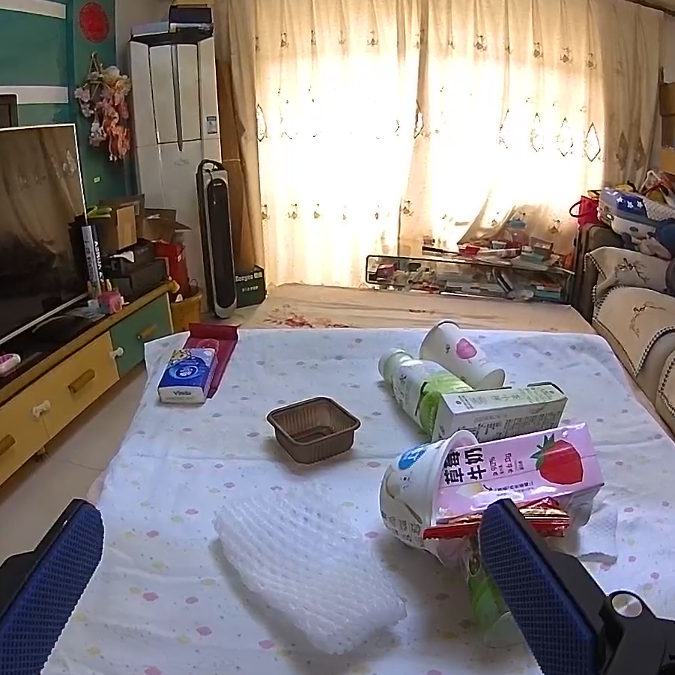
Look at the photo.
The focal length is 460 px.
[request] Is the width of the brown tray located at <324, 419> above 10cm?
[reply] no
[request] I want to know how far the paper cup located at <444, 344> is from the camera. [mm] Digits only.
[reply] 471
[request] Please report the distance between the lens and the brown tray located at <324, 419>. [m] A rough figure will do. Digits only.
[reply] 0.45
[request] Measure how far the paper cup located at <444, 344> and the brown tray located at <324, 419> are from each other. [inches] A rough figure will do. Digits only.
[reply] 6
